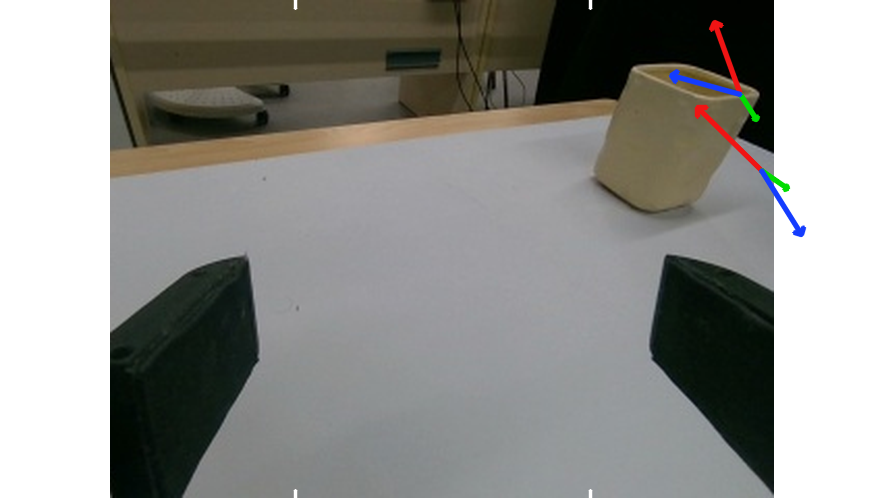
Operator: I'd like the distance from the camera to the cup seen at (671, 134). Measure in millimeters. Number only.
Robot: 360
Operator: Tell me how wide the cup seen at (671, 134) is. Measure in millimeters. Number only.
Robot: 98
